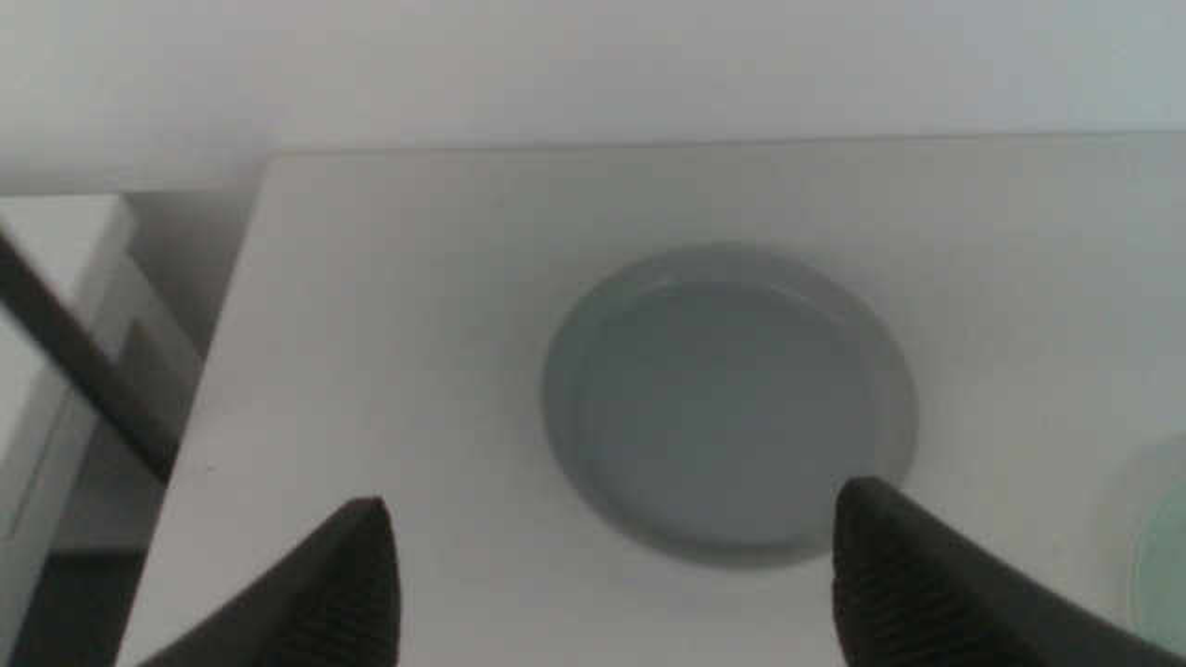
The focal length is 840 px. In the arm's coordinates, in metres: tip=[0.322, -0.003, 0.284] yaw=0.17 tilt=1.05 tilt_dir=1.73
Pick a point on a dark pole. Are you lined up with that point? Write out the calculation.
Dark pole: at (50, 325)
Spot straight below the gripper: below the image
Gap right in the image ≈ -0.220 m
Gap up in the image ≈ 0.168 m
Image right, in the arm's axes = (cos(yaw), sin(yaw)) = (cos(0.17), sin(0.17)) = (0.986, 0.169)
Image up, in the arm's axes = (-sin(yaw), cos(yaw)) = (-0.169, 0.986)
Move = gap right · image right + gap up · image up = -0.220 · (0.986, 0.169) + 0.168 · (-0.169, 0.986) = (-0.245, 0.128) m
Goal = tip + move = (0.322, -0.003) + (-0.245, 0.128) = (0.077, 0.125) m
Length of the move = √((-0.245)² + 0.128²) = 0.276 m
Lined up (within 0.02 m)? 0.276 ≥ 0.02, so no
